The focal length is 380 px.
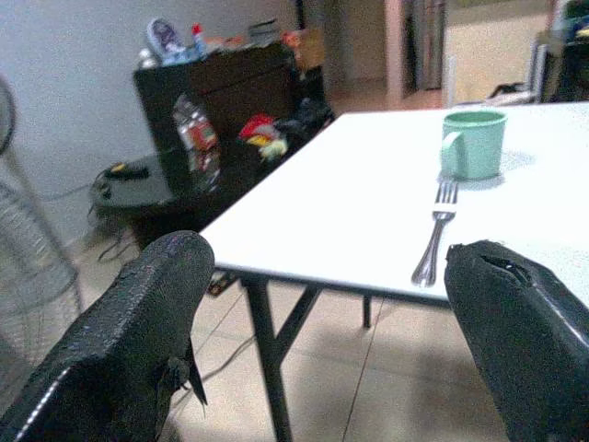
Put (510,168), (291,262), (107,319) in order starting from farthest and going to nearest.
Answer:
(510,168), (291,262), (107,319)

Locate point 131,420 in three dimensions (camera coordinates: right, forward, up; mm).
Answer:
(-28, 63, -34)

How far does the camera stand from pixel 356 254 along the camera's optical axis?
1.271 ft

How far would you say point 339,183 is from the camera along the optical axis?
0.55m

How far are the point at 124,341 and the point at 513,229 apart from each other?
40.8cm

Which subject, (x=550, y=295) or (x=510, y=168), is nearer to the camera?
(x=550, y=295)

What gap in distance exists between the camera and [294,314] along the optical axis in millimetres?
585

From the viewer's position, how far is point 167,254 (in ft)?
0.25

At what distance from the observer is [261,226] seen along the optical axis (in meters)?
0.48

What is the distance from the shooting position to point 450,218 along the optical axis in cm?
41.6

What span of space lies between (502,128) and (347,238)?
23.7cm

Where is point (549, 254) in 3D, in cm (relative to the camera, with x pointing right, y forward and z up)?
(23.0, 33.9, -2.9)

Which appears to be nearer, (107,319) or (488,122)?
(107,319)

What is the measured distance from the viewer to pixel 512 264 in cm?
7.4

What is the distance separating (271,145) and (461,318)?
1.38m

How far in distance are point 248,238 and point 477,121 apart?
0.33 metres

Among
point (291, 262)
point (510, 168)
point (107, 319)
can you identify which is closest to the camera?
point (107, 319)

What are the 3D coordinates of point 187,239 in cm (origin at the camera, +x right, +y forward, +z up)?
(-2.5, 8.4, -0.4)

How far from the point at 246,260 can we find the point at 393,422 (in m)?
0.65

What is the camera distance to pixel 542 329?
6.5 cm

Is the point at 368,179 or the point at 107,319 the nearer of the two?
the point at 107,319

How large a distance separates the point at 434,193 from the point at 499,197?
0.240 feet

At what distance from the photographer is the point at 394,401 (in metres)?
0.87
